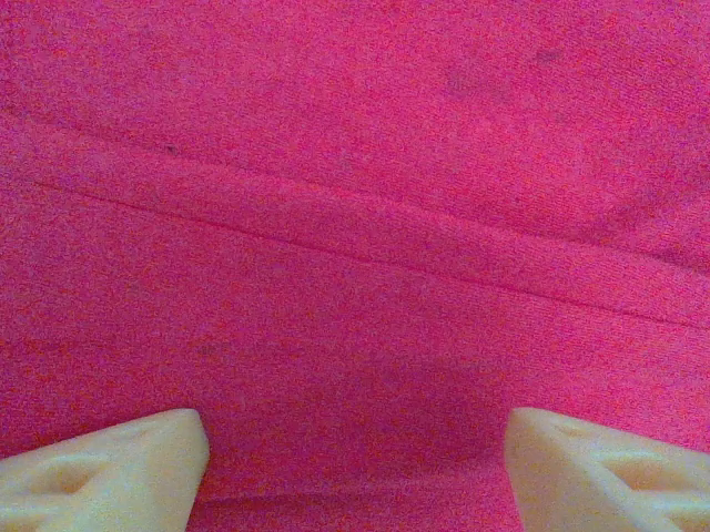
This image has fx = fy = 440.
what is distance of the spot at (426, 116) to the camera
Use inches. 3.8 inches
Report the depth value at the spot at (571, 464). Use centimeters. 6.7 centimeters
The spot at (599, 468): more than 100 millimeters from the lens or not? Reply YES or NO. NO
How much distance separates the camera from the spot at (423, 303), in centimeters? 9.7 centimeters
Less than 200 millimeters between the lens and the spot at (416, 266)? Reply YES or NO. YES
